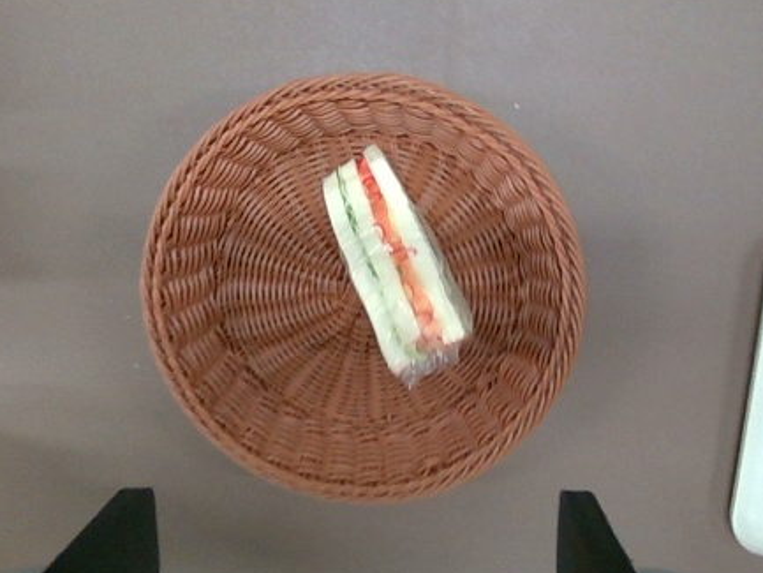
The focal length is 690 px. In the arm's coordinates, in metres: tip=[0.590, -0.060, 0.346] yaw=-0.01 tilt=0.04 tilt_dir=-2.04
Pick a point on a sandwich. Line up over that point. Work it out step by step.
Sandwich: at (397, 267)
Spot straight below the gripper: (397, 291)
Error right in the picture ≈ 0.000 m
Error up in the picture ≈ 0.011 m
Picture right, in the arm's axes = (cos(yaw), sin(yaw)) = (cos(-0.01), sin(-0.01)) = (1.000, -0.010)
Picture up, in the arm's axes = (-sin(yaw), cos(yaw)) = (0.010, 1.000)
Move = error right * picture right + error up * picture up = 0.000 * (1.000, -0.010) + 0.011 * (0.010, 1.000) = (0.000, 0.011) m
Target = tip + move = (0.590, -0.060) + (0.000, 0.011) = (0.590, -0.049) m
Distance to move = sqrt(0.000^2 + 0.011^2) = 0.011 m
Lined up before the move (within 0.02 m)? 0.011 < 0.02, so yes
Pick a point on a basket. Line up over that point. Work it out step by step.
Basket: at (233, 311)
Spot straight below the gripper: (397, 291)
Error right in the picture ≈ -0.124 m
Error up in the picture ≈ -0.037 m
Picture right, in the arm's axes = (cos(yaw), sin(yaw)) = (cos(-0.01), sin(-0.01)) = (1.000, -0.010)
Picture up, in the arm's axes = (-sin(yaw), cos(yaw)) = (0.010, 1.000)
Move = error right * picture right + error up * picture up = -0.124 * (1.000, -0.010) + (-0.037) * (0.010, 1.000) = (-0.124, -0.036) m
Target = tip + move = (0.590, -0.060) + (-0.124, -0.036) = (0.466, -0.096) m
Distance to move = sqrt((-0.124)^2 + (-0.036)^2) = 0.129 m
Lined up before the move (within 0.02 m)? 0.129 >= 0.02, so no
